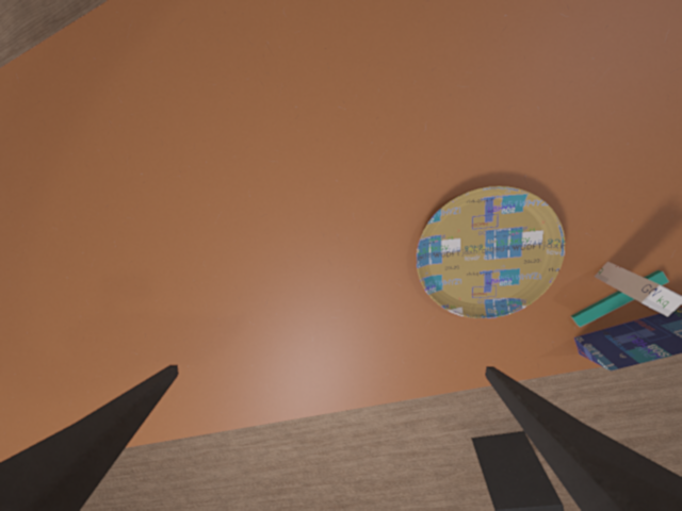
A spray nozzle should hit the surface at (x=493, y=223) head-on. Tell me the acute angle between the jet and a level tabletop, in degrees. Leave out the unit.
90
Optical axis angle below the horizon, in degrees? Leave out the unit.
70
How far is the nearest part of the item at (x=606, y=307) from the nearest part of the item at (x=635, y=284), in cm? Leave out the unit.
0.5
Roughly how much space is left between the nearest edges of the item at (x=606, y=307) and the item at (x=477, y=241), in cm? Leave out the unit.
5.4
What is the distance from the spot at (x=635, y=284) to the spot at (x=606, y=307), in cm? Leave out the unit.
6.1
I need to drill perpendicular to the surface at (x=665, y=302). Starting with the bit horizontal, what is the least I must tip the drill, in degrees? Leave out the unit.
90
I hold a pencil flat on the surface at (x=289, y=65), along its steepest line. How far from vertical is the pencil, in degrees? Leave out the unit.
90
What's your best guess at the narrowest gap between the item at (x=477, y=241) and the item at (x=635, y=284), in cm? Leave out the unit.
4.5
